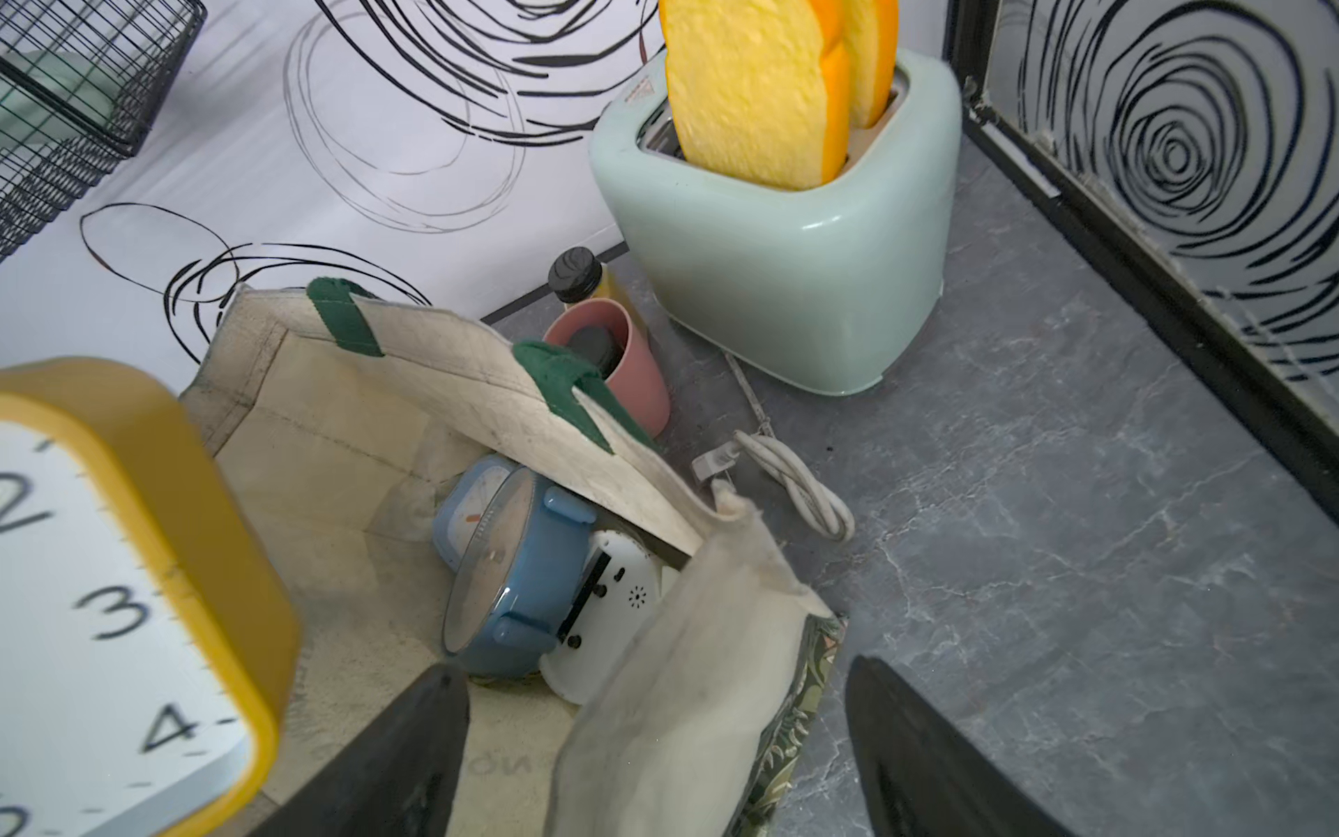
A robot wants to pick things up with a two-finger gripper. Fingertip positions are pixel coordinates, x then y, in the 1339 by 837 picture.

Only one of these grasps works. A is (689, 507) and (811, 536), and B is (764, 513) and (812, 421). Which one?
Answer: B

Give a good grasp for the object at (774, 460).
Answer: [[750, 500], [821, 436]]

